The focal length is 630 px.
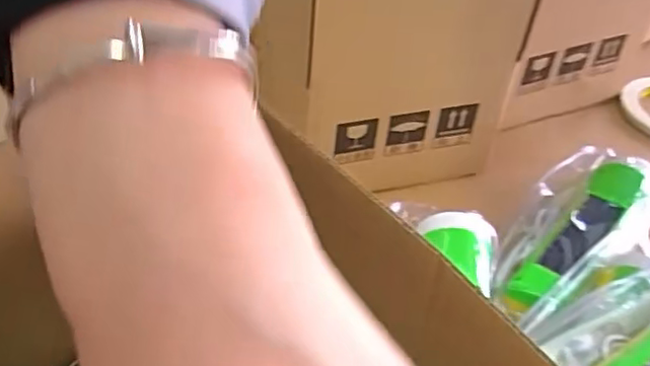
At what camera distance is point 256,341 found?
0.132 meters

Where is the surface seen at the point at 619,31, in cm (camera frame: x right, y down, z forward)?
(27.2, -13.9, 59.2)

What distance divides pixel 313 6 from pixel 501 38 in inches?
5.73

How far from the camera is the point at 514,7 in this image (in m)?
0.446

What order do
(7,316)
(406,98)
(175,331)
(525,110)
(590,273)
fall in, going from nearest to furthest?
1. (175,331)
2. (7,316)
3. (590,273)
4. (406,98)
5. (525,110)

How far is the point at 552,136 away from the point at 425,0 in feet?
0.908

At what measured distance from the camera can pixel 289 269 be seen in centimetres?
13.9

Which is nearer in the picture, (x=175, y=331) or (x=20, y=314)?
(x=175, y=331)

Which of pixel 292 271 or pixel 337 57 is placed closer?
pixel 292 271

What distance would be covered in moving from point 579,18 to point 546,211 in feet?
0.589

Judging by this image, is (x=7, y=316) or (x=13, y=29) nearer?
(x=13, y=29)

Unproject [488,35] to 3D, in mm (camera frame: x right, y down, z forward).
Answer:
(117, -105, 457)

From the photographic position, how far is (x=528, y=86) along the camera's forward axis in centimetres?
58.6

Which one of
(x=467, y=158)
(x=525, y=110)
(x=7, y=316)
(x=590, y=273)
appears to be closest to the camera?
(x=7, y=316)

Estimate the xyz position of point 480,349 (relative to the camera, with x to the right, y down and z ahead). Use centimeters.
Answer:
(5.4, 5.8, 21.9)

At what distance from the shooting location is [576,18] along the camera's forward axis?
0.558m

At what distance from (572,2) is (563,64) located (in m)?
0.065

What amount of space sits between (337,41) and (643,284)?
0.246 meters

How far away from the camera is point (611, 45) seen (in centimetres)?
60.4

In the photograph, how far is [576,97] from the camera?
2.063ft

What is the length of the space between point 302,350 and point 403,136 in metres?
0.375

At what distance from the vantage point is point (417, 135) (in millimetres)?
503

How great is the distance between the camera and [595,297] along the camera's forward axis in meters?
0.382
